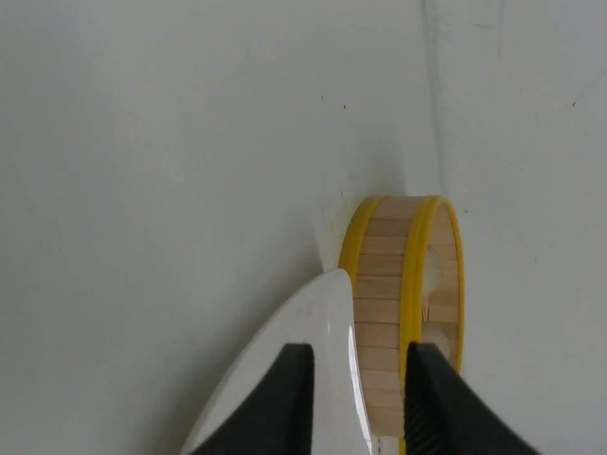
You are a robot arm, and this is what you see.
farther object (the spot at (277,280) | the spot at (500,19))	The spot at (500,19)
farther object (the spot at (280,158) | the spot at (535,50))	The spot at (535,50)
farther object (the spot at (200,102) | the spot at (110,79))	The spot at (200,102)
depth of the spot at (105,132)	22.4 cm
